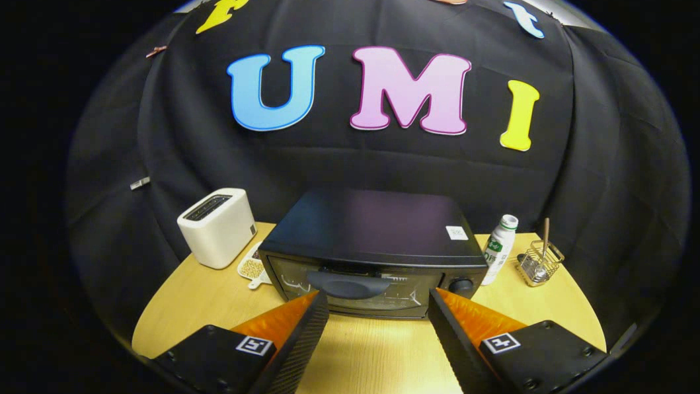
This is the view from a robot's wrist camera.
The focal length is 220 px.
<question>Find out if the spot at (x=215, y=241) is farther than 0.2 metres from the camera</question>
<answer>Yes</answer>
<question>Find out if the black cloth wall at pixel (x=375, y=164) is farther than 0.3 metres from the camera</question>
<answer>Yes</answer>
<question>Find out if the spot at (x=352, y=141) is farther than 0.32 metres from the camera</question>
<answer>Yes</answer>
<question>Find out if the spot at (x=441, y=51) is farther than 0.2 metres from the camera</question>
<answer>Yes</answer>
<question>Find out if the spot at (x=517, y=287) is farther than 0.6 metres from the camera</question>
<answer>No</answer>
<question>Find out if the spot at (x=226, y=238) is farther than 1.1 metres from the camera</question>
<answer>No</answer>
